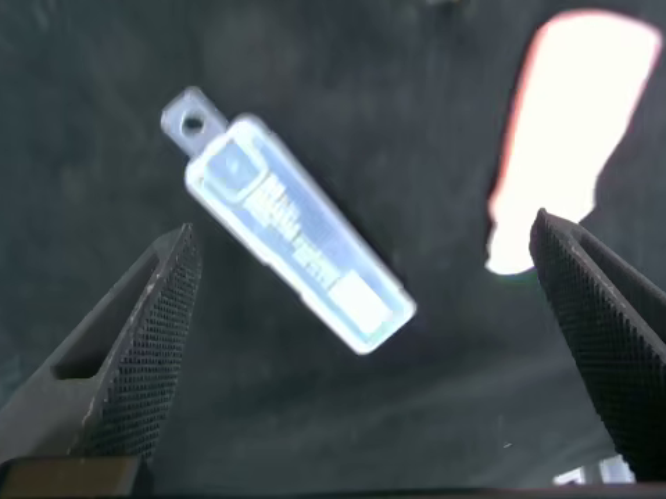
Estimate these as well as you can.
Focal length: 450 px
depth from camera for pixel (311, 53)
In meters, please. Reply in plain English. The estimated depth of pixel (311, 53) from the camera is 0.170 m.
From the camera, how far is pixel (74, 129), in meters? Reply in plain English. Along the camera's viewing axis, pixel (74, 129) is 0.155 m out.
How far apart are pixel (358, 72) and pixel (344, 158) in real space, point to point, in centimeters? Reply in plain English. Pixel (344, 158) lies at a distance from pixel (358, 72) of about 3.5 cm.
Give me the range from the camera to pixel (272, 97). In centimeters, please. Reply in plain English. Measured from the camera, pixel (272, 97) is 17.2 cm away.
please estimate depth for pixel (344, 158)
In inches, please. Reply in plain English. From the lens, pixel (344, 158) is about 7.5 in away.
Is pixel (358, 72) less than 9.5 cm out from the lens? No
